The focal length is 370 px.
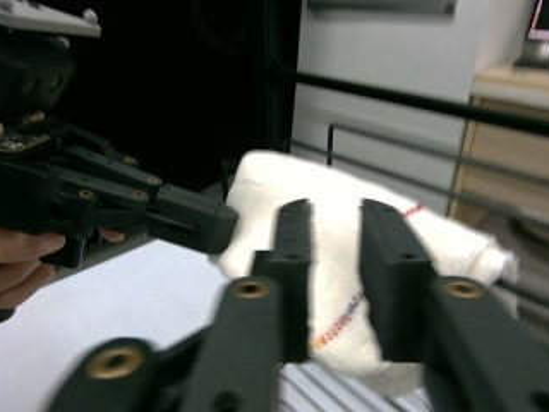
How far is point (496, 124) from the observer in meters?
0.887

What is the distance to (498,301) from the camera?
0.062 metres

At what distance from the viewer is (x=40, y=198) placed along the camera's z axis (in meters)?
0.156

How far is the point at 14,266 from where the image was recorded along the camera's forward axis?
0.190 m

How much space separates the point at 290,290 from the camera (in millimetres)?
77

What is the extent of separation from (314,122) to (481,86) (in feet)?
2.602

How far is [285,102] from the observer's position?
1.623 m

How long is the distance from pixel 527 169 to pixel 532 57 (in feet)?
1.728

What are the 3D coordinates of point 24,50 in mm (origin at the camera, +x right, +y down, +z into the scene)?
(-104, -65, 163)

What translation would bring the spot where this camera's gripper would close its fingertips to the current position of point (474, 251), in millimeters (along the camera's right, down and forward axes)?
(45, 6, 1)

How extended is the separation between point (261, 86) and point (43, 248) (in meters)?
1.431

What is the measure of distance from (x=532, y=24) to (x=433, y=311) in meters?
1.714

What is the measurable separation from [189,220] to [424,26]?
4.367ft

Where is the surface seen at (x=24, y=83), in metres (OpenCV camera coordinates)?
(-0.104, -0.051, 0.162)

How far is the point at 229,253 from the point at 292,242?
0.111 metres

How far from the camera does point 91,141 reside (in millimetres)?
206

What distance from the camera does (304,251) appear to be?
0.081 metres

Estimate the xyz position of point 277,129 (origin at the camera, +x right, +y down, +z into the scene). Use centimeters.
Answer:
(1.4, -33.5, 163.6)

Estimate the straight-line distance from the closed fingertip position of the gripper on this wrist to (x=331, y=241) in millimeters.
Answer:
40

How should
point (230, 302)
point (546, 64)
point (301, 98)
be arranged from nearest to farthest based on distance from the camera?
point (230, 302) < point (546, 64) < point (301, 98)

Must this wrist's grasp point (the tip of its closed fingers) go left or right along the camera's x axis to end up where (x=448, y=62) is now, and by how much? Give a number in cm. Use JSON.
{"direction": "right", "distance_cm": 56.8}

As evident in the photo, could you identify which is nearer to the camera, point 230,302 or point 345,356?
point 230,302

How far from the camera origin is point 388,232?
0.284 ft

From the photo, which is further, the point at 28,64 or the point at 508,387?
the point at 28,64

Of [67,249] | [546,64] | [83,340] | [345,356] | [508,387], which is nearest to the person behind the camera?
[508,387]

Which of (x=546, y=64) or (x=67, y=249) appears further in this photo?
(x=546, y=64)

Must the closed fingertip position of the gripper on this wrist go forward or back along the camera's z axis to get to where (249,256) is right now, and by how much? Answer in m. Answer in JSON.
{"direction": "forward", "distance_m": 0.073}
